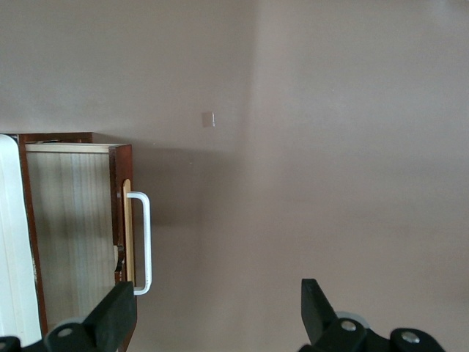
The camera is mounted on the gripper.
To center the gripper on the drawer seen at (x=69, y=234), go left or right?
Left
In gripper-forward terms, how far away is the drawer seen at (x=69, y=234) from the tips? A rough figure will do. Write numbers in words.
Ten inches
